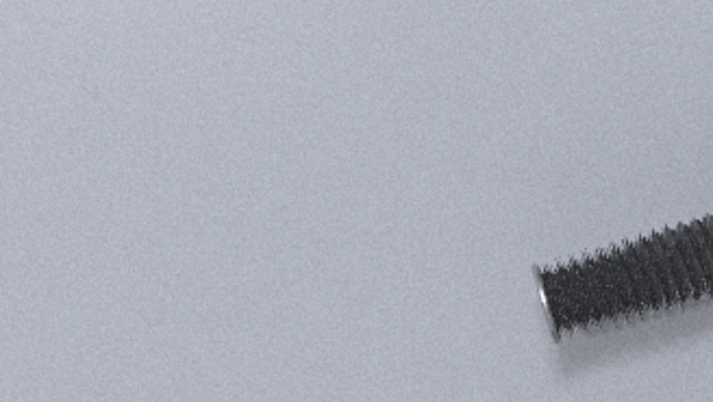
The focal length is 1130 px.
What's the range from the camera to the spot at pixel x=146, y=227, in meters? Roughly 0.173 meters.
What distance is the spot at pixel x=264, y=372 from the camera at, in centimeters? It's 17.5 centimeters away.
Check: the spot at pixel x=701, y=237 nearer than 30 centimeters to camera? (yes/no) Yes.
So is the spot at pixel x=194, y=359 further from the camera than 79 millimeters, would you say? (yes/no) Yes.
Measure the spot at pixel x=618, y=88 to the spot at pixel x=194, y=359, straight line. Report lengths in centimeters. Just about 7.6 centimeters.
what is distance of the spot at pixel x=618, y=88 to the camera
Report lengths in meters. About 0.161 meters from the camera.
